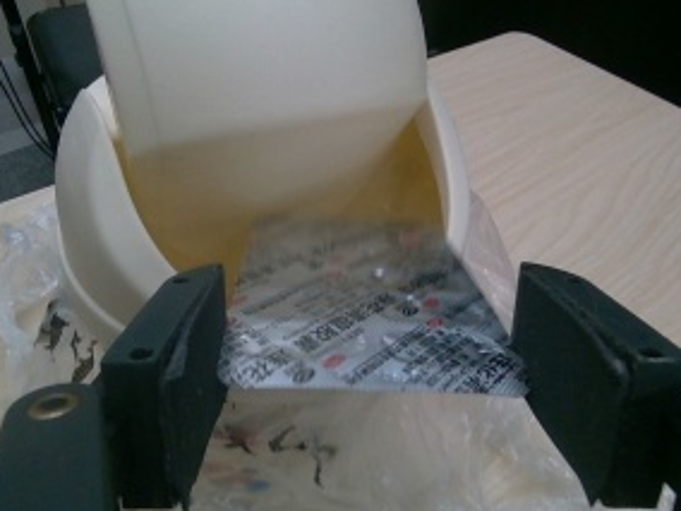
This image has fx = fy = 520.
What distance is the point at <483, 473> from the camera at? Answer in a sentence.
From the lens, the point at <483, 473> is about 256 mm away.

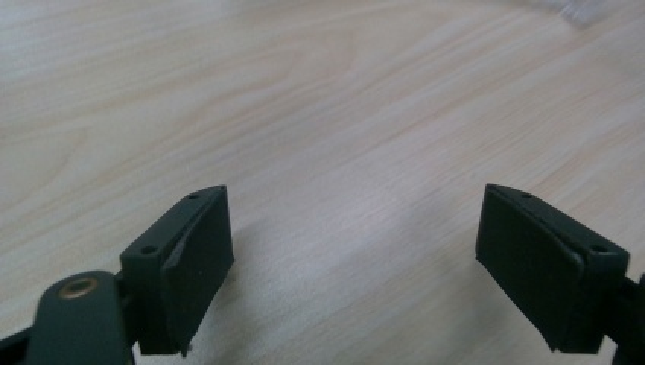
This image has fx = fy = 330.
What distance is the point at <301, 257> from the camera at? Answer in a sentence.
From the lens, the point at <301, 257> is about 109 mm away.

